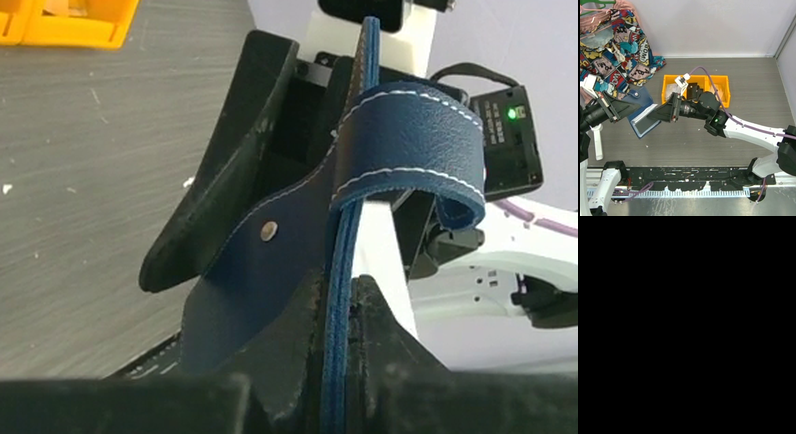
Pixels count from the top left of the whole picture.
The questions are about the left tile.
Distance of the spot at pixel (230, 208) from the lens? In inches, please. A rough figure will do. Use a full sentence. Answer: The camera sees the spot at pixel (230, 208) at a depth of 9 inches.
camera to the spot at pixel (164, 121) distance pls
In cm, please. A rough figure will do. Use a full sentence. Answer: From the lens, the spot at pixel (164, 121) is about 72 centimetres away.
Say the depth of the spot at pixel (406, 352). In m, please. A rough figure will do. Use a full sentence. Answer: The spot at pixel (406, 352) sits 0.09 metres from the camera.
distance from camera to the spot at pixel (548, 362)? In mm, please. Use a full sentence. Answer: The camera is separated from the spot at pixel (548, 362) by 879 millimetres.
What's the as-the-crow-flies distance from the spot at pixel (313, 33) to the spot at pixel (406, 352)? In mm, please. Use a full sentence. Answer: The spot at pixel (406, 352) lies at a distance from the spot at pixel (313, 33) of about 211 millimetres.
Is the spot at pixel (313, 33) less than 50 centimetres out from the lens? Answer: yes
